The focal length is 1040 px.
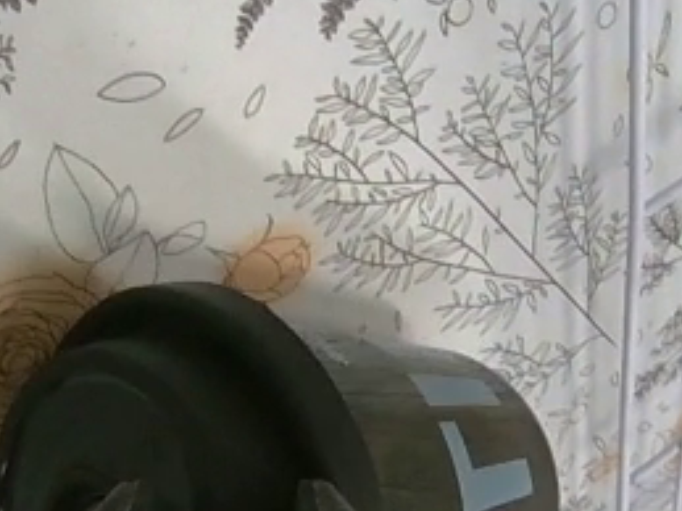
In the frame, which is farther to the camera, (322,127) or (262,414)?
(322,127)

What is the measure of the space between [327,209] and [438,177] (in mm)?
30

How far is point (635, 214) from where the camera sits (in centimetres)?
28.9

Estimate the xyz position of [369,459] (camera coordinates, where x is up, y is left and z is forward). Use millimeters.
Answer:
(-32, -4, 160)

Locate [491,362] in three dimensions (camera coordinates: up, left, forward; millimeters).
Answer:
(-30, -41, 289)

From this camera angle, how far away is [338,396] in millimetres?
162

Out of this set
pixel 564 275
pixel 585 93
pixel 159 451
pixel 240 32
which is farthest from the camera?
pixel 564 275

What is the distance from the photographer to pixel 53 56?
0.170m

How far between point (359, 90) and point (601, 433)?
18.3cm

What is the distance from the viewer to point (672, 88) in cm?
27.5

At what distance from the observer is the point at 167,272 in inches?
8.10

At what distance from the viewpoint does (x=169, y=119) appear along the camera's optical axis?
0.189 meters

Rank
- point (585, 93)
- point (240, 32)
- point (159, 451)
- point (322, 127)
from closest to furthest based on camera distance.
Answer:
point (159, 451) < point (240, 32) < point (322, 127) < point (585, 93)

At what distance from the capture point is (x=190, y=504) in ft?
0.479

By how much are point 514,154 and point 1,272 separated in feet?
0.410

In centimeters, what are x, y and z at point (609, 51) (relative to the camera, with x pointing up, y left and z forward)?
(4.6, -6.1, 25.4)

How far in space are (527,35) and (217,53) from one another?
0.255ft

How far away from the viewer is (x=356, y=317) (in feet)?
0.809

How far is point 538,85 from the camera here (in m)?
0.244

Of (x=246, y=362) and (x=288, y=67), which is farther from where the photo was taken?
(x=288, y=67)

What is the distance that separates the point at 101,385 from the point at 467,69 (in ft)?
0.362

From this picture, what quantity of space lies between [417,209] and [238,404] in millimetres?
96
